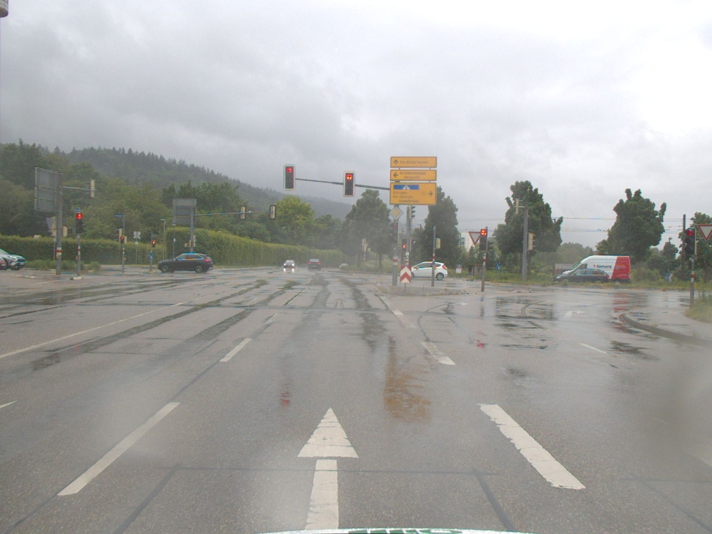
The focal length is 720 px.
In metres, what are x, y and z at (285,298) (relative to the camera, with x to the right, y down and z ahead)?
(-2.53, 1.07, 25.85)

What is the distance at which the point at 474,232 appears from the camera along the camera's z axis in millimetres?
39681

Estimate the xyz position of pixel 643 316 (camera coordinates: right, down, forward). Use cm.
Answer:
(928, 152, 2308)

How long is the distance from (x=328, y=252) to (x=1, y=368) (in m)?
31.0

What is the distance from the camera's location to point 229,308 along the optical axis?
20.8 metres

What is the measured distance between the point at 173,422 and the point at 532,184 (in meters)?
69.2

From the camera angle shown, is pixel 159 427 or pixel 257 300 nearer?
pixel 159 427

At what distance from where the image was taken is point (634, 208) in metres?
67.8

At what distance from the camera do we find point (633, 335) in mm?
17486

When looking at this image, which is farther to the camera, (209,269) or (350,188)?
(209,269)

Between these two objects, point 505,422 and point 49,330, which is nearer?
point 505,422

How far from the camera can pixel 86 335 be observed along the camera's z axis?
1316 cm

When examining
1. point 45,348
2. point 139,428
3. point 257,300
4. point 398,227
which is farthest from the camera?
point 398,227

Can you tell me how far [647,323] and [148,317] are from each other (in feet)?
45.2

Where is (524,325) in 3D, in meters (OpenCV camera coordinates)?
(4.41, 1.45, 18.70)

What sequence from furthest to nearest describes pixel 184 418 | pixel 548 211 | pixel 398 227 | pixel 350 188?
1. pixel 548 211
2. pixel 350 188
3. pixel 398 227
4. pixel 184 418

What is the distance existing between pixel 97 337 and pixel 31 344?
120 cm

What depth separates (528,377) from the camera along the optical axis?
393 inches

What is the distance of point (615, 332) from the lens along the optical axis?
1819 cm

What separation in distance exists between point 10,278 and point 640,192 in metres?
56.4

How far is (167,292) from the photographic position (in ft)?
94.1

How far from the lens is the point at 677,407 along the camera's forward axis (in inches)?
319

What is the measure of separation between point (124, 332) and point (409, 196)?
89.5 ft
